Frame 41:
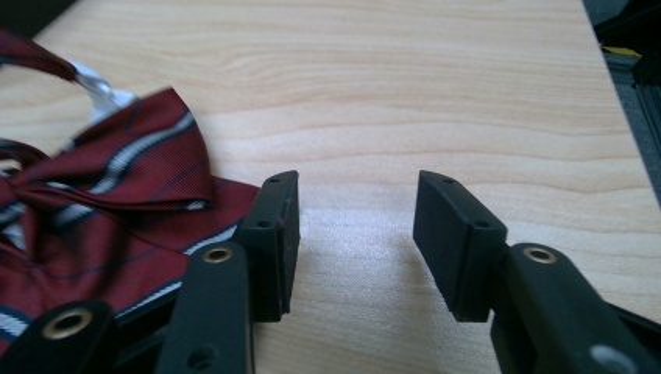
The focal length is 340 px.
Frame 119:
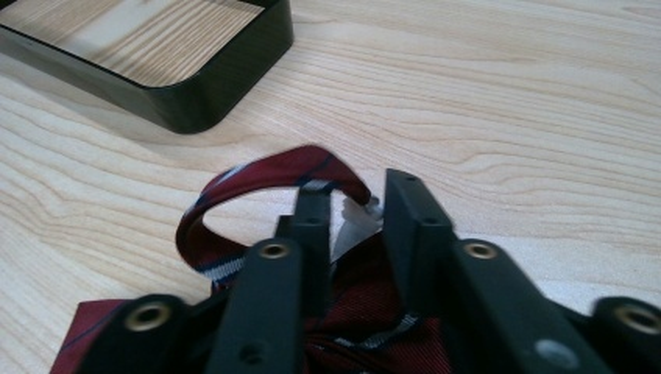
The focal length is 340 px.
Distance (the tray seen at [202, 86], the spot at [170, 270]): 3.1 inches
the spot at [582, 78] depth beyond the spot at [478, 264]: 3.9 inches
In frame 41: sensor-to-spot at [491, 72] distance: 6.3 inches
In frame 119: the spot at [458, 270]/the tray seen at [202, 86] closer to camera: the spot at [458, 270]
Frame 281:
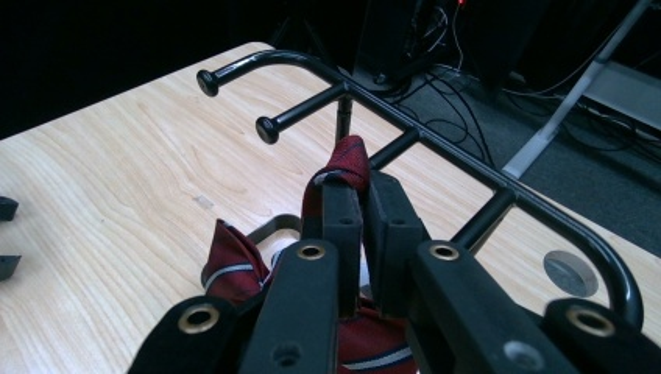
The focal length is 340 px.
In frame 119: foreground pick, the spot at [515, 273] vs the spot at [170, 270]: the spot at [515, 273]
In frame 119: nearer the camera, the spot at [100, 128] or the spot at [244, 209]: the spot at [244, 209]
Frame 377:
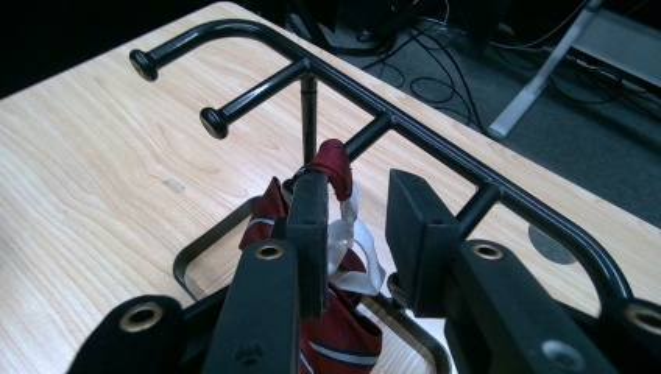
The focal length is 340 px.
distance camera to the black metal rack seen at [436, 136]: 4.7 inches
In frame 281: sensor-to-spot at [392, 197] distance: 3.6 inches
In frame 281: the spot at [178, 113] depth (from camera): 17.2 inches
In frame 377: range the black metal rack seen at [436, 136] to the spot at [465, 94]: 58.2 inches
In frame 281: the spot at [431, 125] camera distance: 59.0 inches
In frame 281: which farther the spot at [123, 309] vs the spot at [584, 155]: the spot at [584, 155]
